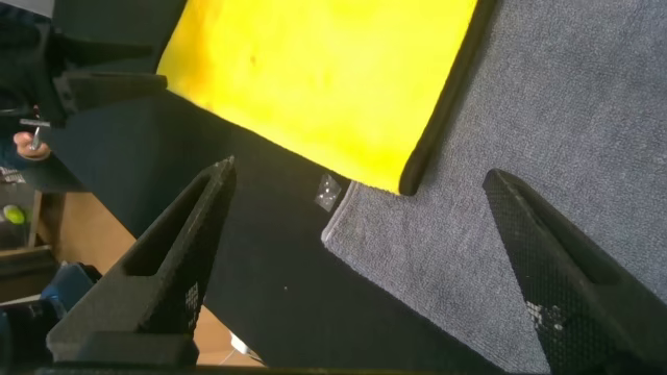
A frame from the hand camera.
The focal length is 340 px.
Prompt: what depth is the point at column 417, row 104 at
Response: About 219 mm.

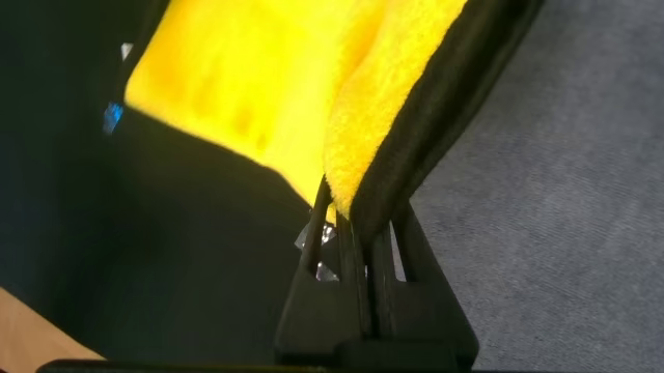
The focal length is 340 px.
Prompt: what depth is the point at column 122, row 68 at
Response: About 273 mm.

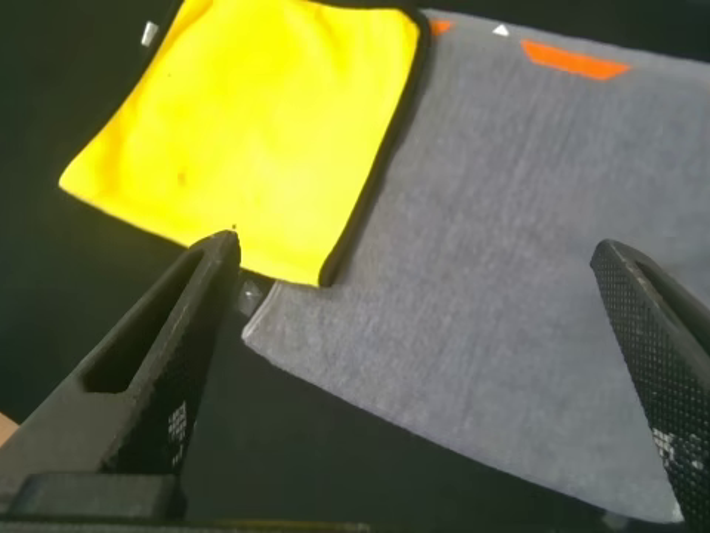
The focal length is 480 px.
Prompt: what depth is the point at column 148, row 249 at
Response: About 456 mm.

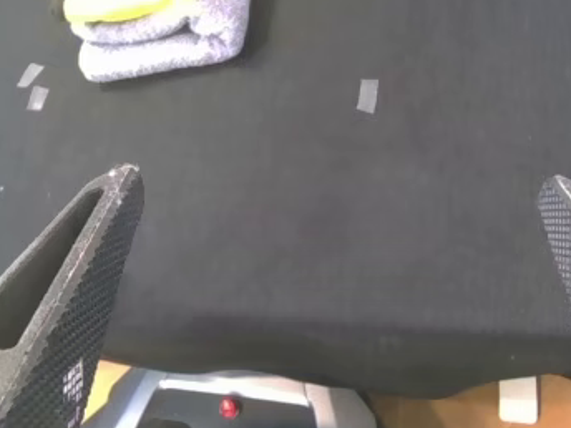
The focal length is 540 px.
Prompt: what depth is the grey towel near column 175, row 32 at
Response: About 463 mm.

